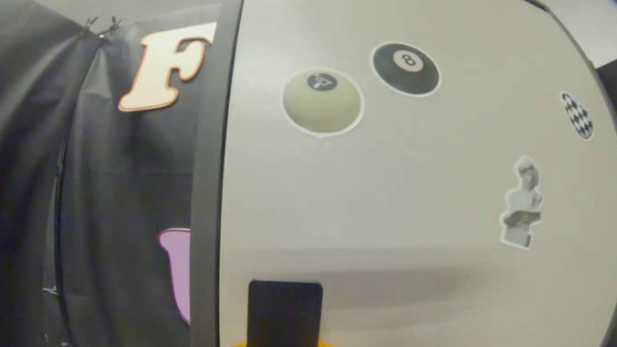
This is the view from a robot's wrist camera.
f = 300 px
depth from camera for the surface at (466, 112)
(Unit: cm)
That's 17.5 cm.
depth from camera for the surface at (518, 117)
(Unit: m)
The depth is 0.180 m.
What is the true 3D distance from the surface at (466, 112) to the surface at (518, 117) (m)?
~0.053 m
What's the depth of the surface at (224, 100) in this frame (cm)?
Looks like 16.2 cm.
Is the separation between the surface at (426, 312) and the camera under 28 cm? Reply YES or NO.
YES
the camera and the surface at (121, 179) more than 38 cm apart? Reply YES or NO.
YES
